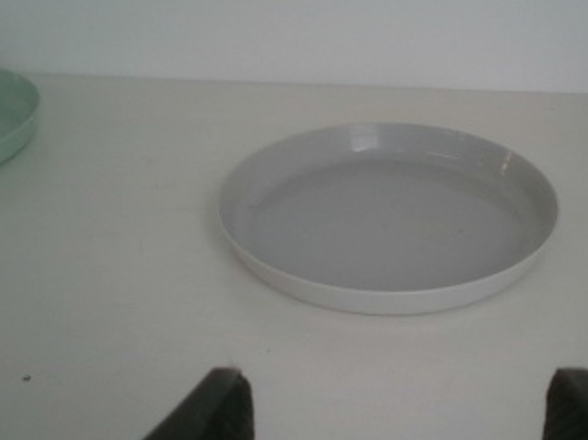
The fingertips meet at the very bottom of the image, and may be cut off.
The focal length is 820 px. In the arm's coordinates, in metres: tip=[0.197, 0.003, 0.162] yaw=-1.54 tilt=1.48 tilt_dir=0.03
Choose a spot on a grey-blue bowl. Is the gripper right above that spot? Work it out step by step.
Grey-blue bowl: at (389, 214)
Going straight down, the gripper lands: below the picture
Error right in the picture ~ 0.007 m
Error up in the picture ~ 0.330 m
Picture right, in the arm's axes = (cos(yaw), sin(yaw)) = (cos(-1.54), sin(-1.54)) = (0.031, -1.000)
Picture up, in the arm's axes = (-sin(yaw), cos(yaw)) = (1.000, 0.031)
Move = error right * picture right + error up * picture up = 0.007 * (0.031, -1.000) + 0.330 * (1.000, 0.031) = (0.330, 0.003) m
Goal = tip + move = (0.197, 0.003) + (0.330, 0.003) = (0.527, 0.006) m
Length of the move = sqrt(0.330**2 + 0.003**2) = 0.330 m
Lined up (within 0.02 m)? 0.330 >= 0.02, so no
